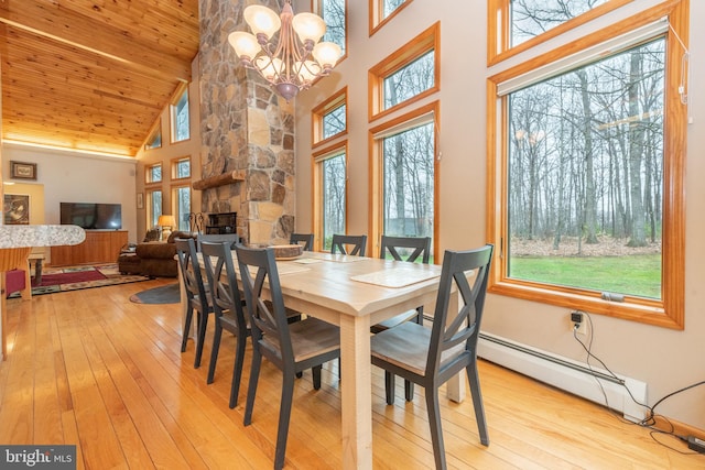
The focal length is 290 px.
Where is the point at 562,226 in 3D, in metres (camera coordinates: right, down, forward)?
(1.34, -0.06, 1.88)

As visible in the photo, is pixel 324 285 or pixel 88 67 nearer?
pixel 324 285

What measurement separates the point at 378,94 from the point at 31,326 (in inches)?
168

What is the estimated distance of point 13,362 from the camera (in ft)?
7.06

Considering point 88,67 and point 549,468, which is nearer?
point 549,468

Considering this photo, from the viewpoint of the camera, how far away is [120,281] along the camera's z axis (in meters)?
5.10

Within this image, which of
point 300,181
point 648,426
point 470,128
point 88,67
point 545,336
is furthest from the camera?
point 88,67

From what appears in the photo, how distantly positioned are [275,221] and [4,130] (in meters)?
7.29

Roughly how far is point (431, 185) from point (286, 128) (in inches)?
109

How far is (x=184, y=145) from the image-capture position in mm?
7012

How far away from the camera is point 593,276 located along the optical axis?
1728 millimetres

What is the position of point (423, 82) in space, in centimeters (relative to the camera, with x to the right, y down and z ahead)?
(66, -143, 274)

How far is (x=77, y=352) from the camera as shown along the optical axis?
2.36 m

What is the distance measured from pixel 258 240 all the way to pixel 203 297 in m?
2.17

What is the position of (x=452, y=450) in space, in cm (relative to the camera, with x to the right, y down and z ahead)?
(45, 97, 133)

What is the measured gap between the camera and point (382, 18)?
3.14 m

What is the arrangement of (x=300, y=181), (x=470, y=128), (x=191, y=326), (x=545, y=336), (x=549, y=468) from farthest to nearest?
1. (x=300, y=181)
2. (x=191, y=326)
3. (x=470, y=128)
4. (x=545, y=336)
5. (x=549, y=468)

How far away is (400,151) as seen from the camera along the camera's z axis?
3.03 metres

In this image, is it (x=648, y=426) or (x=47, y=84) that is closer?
(x=648, y=426)

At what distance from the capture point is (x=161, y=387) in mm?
1855

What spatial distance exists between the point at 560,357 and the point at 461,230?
1029mm

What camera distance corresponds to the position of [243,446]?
54.1 inches

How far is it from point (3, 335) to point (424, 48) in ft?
14.5
